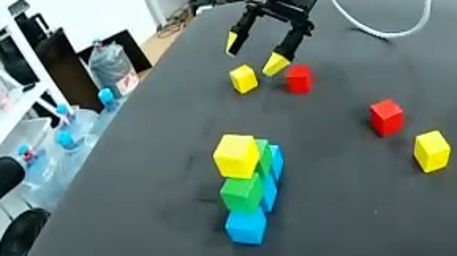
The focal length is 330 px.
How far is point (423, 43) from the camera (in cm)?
48.7
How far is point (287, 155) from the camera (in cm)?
40.8
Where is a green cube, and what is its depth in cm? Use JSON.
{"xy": [241, 193], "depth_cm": 31.1}
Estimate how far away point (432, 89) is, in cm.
41.0
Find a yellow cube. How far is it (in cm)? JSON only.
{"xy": [237, 155], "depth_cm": 30.3}
